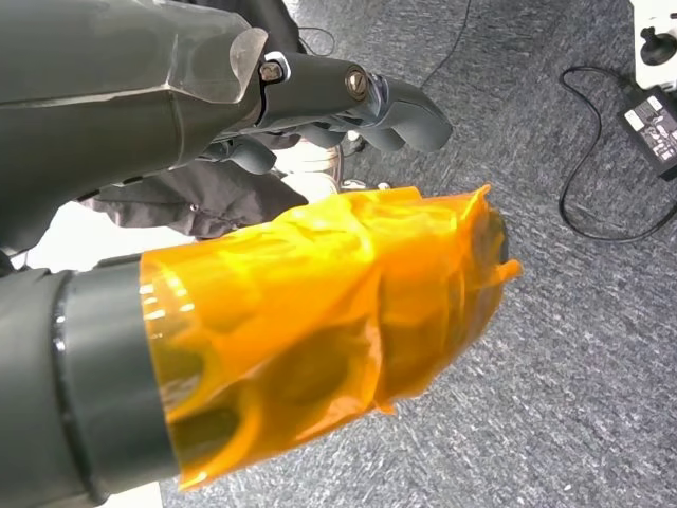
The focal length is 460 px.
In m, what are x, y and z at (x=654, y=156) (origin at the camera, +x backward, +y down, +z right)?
(-0.521, -0.110, 0.355)

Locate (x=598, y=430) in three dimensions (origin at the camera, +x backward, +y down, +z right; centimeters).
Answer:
(-52.6, 20.0, 29.4)

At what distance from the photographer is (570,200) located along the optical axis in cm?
60.8

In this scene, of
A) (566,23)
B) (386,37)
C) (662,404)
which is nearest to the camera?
(662,404)

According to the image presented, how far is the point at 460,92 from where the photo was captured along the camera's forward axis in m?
0.793

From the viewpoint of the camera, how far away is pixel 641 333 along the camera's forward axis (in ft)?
1.692

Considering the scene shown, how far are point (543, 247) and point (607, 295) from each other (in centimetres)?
10.4

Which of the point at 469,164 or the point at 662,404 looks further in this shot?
the point at 469,164

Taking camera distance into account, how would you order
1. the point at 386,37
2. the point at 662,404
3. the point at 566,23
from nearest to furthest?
the point at 662,404
the point at 566,23
the point at 386,37

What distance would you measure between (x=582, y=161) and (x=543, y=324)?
220mm

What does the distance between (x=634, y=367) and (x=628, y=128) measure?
0.278 meters

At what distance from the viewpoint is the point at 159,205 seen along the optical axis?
500 millimetres

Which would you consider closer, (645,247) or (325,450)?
(645,247)

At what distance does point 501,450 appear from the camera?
60.3 cm

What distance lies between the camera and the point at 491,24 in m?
0.773

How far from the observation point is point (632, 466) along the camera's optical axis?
49.5 cm

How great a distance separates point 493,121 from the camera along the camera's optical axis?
727 millimetres

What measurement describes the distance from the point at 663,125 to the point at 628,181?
0.071 m

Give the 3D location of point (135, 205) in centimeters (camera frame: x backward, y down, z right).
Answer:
(-48.2, -5.2, -21.8)

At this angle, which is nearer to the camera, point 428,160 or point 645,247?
point 645,247

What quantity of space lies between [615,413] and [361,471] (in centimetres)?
41.8

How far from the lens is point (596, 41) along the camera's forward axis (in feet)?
2.063

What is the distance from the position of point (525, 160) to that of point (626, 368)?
0.310 meters
